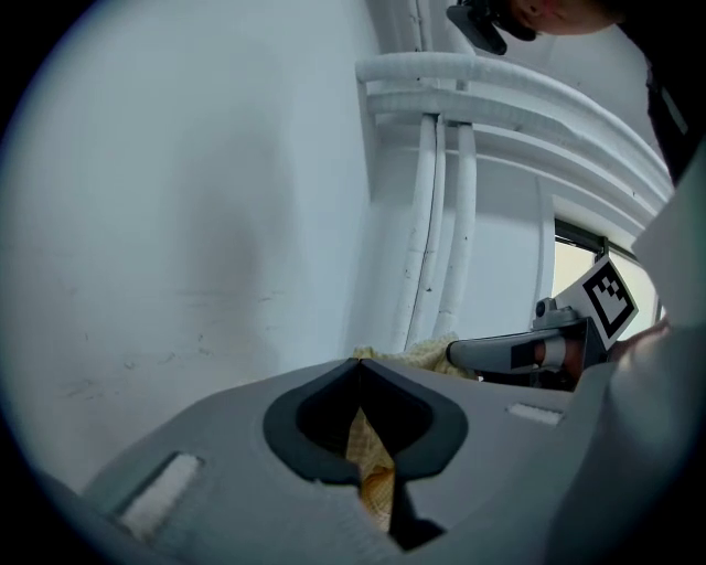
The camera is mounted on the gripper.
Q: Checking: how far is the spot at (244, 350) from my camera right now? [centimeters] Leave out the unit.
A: 32.2
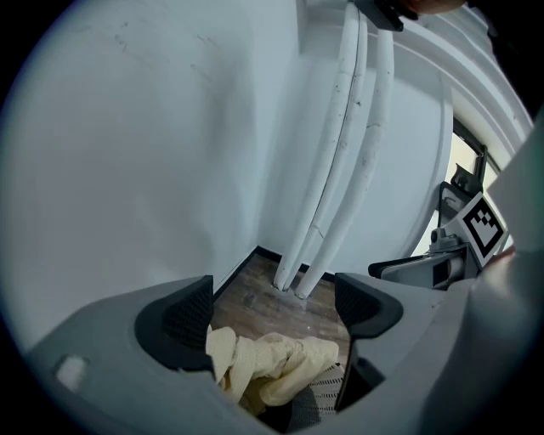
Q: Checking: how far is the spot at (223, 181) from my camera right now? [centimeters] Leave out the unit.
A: 41.6
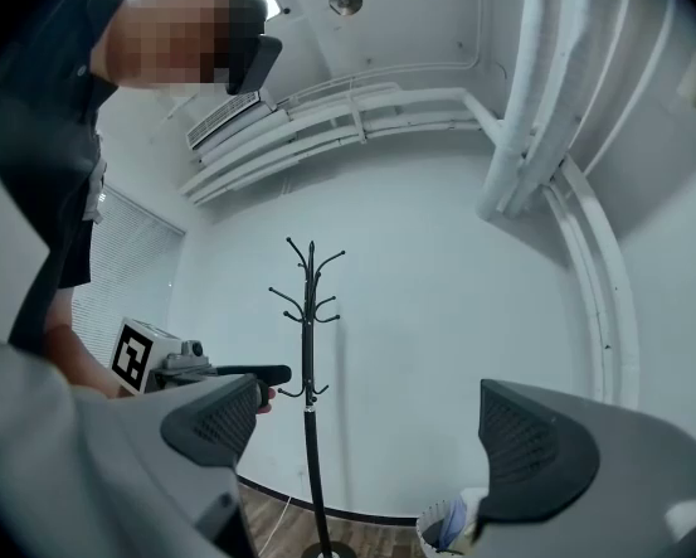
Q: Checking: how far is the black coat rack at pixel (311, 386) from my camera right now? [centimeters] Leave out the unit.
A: 73.7
